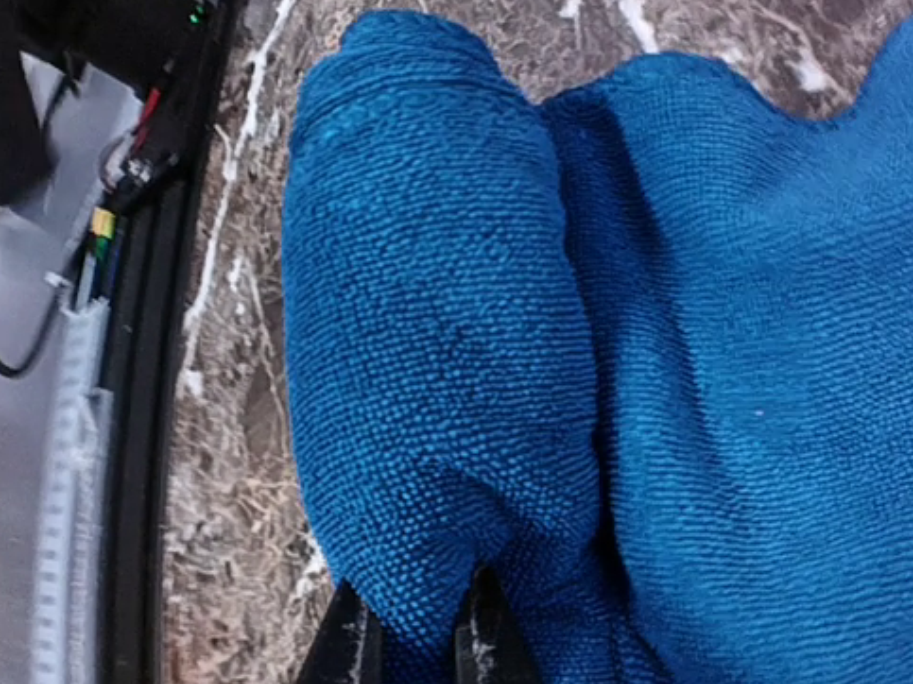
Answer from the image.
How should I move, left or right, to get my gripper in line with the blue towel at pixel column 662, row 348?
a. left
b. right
b. right
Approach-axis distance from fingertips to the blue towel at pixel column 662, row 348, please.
17 mm
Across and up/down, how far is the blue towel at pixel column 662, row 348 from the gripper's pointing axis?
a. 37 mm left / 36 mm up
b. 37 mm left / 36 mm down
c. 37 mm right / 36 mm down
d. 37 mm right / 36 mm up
d. 37 mm right / 36 mm up
